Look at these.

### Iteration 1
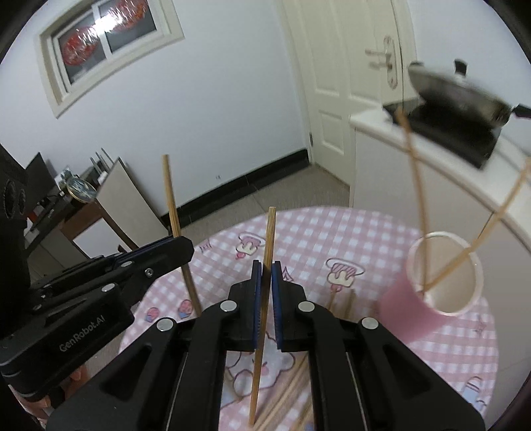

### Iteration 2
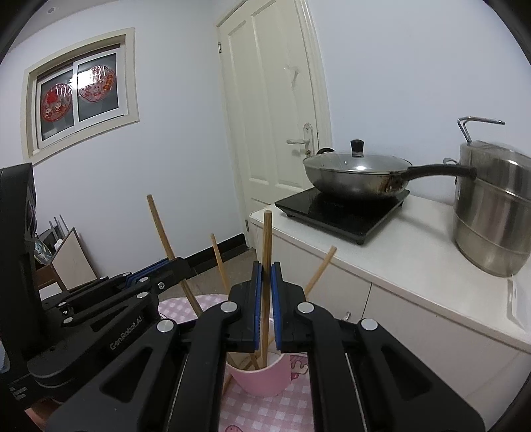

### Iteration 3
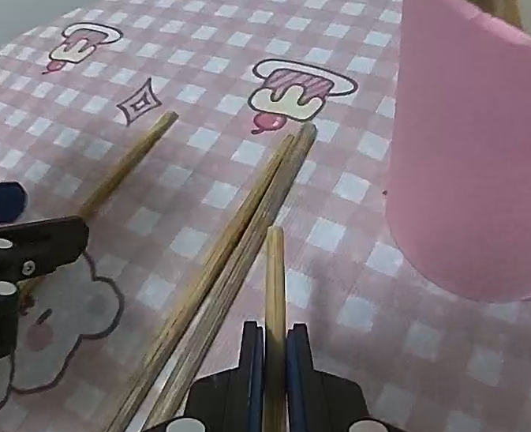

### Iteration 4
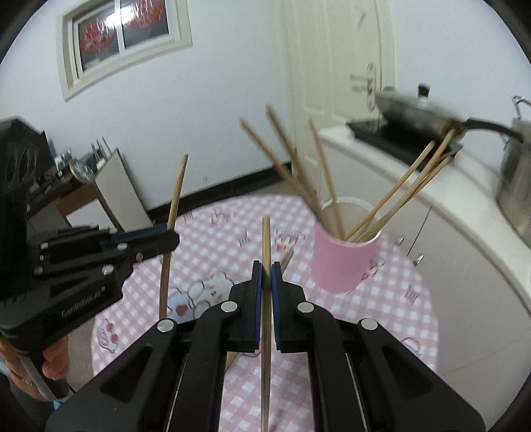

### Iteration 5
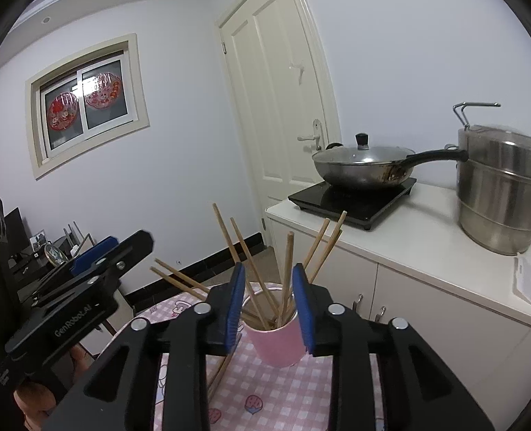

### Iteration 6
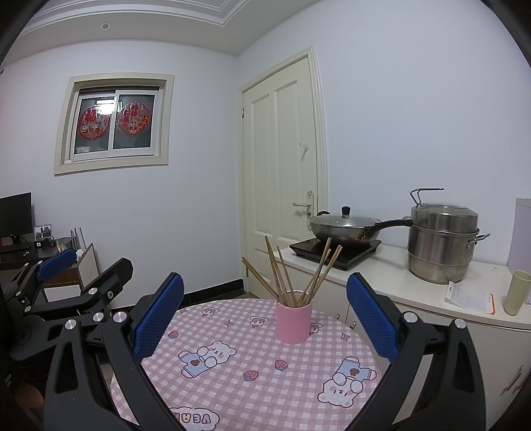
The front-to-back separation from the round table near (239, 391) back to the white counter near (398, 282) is 252 millimeters.
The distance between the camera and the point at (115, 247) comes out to 1305 millimeters.
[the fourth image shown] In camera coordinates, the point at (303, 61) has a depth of 1082 millimeters.
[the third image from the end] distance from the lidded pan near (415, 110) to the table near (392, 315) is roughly 442 millimeters
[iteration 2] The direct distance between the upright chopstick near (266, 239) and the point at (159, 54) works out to 1723 millimeters.
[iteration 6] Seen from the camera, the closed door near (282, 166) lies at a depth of 1454 millimeters.
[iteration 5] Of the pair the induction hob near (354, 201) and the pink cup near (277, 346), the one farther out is the induction hob.
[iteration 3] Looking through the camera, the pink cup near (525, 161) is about 100 millimeters away.
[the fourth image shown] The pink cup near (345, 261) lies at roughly 216 millimeters from the camera.
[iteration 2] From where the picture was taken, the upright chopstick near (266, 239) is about 134 millimeters away.
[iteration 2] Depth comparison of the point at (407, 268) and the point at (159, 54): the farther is the point at (159, 54).
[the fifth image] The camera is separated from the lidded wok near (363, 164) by 448 millimeters.
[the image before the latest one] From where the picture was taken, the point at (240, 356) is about 296 millimeters away.
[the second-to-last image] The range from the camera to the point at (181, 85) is 1303 millimeters.
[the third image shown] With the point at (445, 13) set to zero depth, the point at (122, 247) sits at 103 millimeters.
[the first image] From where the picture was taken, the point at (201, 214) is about 1561 millimeters away.
